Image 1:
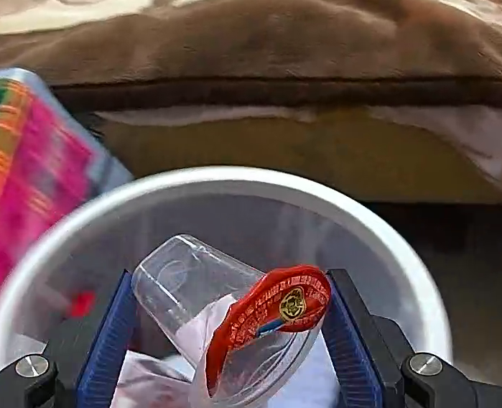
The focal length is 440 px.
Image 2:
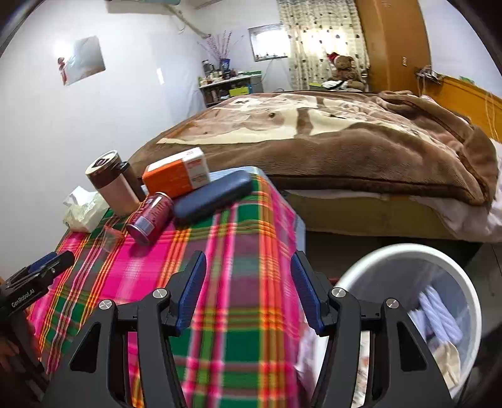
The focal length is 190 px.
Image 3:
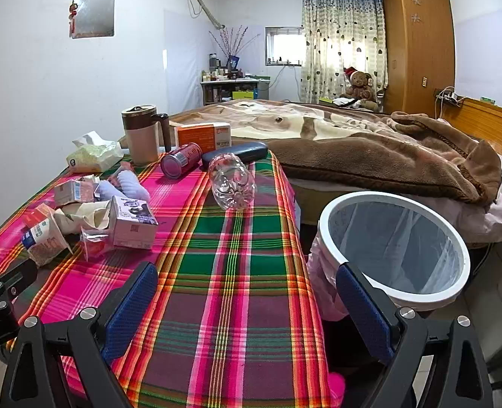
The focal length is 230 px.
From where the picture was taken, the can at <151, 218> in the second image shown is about 28.4 centimeters away.
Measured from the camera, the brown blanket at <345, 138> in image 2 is 48.3 centimeters away.
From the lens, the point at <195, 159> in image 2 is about 35.2 centimeters away.
